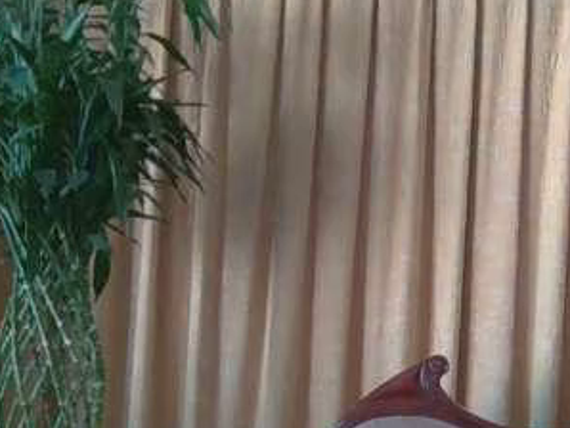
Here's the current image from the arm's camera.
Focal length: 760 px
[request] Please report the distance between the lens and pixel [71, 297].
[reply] ~206.3cm.
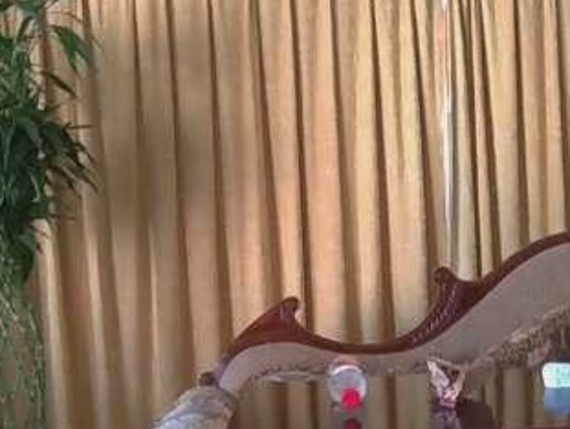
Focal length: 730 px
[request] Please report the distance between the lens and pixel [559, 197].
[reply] ~319.5cm.
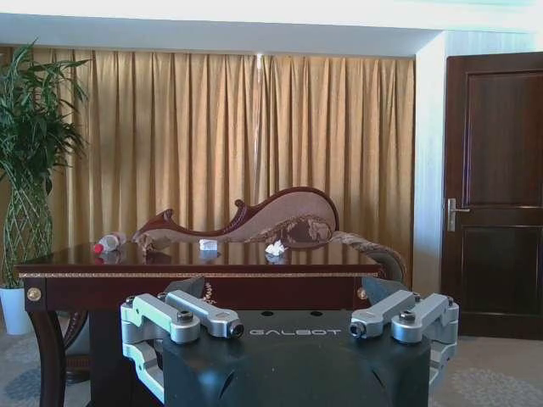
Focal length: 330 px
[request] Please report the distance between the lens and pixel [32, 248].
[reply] ~253.9cm.
